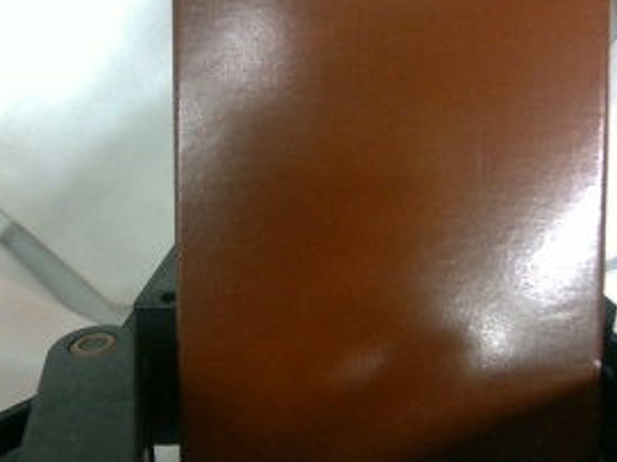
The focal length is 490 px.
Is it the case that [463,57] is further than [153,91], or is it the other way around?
[153,91]

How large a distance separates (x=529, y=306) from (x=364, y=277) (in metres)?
0.024

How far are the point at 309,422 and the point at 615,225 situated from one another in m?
0.105

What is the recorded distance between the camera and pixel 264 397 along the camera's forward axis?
7.1 centimetres

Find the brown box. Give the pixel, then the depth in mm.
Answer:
[391,232], 70 mm

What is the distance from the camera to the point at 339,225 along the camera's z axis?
0.070 metres

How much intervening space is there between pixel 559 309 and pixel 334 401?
0.034 m

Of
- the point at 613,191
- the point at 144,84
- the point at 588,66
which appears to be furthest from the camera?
the point at 144,84

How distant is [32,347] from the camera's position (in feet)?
0.449

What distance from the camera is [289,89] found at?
0.229 feet

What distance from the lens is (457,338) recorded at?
0.070m

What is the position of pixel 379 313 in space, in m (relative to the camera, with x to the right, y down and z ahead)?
(0.010, 0.012, 0.070)

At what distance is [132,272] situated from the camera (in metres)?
0.161

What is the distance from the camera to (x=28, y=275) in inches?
6.39

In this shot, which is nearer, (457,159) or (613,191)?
(457,159)

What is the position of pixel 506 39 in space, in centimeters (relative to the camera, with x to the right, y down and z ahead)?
(2.7, -2.6, 6.8)

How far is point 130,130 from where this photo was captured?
0.159 metres

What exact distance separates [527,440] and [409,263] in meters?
0.030
